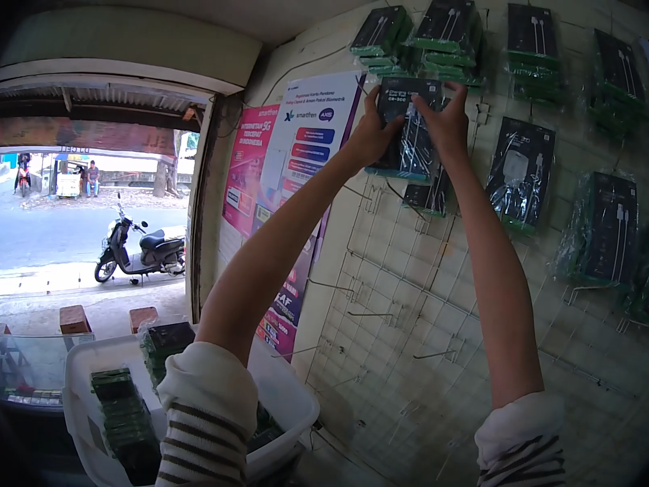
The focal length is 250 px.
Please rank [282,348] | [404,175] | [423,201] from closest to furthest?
1. [404,175]
2. [423,201]
3. [282,348]

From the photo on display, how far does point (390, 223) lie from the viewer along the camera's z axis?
0.583 meters

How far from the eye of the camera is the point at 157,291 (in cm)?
287.4

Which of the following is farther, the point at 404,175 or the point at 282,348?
the point at 282,348

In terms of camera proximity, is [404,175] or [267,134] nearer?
[404,175]

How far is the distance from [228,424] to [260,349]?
74.4 centimetres

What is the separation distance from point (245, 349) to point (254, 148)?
1.034 metres

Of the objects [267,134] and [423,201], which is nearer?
[423,201]

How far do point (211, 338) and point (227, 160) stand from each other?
131.1 cm

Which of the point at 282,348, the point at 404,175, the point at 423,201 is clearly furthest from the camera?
the point at 282,348

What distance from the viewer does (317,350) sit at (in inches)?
30.83

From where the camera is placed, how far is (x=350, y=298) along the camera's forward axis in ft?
2.246

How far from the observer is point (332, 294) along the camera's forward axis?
73.2cm

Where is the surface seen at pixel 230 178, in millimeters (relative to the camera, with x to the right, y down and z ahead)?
(-511, -346, 1247)

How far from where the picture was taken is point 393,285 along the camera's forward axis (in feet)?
1.927

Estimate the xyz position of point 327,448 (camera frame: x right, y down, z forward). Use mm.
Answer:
(-5, 924, 842)

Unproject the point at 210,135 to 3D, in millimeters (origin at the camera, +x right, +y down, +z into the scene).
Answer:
(-634, -579, 1172)

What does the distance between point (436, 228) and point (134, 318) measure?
92.14 inches

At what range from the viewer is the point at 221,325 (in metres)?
0.195

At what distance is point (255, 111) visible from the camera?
1.042 metres

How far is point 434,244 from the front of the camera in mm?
509

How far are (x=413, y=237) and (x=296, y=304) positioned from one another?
19.57 inches

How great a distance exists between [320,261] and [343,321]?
196 millimetres
